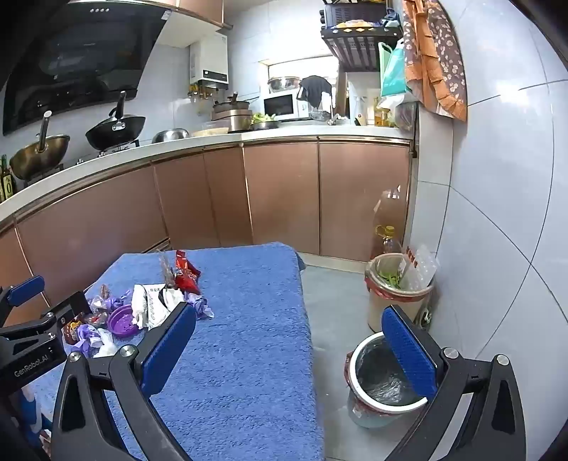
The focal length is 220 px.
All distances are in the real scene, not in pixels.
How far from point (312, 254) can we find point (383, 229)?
0.465 metres

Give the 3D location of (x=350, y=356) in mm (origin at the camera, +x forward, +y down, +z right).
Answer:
(497, 299, 160)

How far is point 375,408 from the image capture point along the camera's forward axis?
341 mm

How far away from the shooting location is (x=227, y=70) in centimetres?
137.4

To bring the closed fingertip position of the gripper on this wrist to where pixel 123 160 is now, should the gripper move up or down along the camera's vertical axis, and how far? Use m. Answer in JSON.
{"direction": "up", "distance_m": 0.310}

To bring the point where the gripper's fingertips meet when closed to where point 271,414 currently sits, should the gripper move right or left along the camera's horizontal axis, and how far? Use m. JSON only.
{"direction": "left", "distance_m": 0.023}

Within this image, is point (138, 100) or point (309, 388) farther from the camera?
point (138, 100)

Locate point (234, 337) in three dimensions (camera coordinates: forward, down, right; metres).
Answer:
(0.320, 0.152, -0.088)

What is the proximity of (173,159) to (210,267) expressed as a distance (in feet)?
1.799

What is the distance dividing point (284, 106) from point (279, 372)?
1.683 m

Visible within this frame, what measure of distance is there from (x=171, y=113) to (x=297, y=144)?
98.6cm

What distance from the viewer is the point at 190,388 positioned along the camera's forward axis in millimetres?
229

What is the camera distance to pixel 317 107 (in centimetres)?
120.2

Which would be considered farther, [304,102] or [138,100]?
[304,102]

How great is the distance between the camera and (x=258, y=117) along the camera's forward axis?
131.0cm

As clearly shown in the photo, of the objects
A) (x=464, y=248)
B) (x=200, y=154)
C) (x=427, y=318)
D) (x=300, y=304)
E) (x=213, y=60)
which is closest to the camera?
(x=300, y=304)

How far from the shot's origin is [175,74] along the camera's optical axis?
42.95 inches

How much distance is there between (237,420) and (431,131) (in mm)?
956

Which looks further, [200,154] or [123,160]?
[200,154]

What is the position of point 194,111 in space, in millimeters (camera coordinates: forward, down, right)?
(1377, -1015, -735)

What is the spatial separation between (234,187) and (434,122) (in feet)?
3.374

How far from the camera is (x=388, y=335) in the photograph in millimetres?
96

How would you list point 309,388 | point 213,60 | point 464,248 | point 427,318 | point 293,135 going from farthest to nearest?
point 213,60 > point 293,135 > point 427,318 > point 464,248 > point 309,388

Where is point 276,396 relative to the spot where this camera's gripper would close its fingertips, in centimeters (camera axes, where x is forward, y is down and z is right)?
(9.6, 15.9, -1.7)

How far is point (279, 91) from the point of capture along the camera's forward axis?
1.428 meters

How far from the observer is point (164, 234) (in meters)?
0.790

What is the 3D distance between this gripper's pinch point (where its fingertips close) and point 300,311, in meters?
0.257
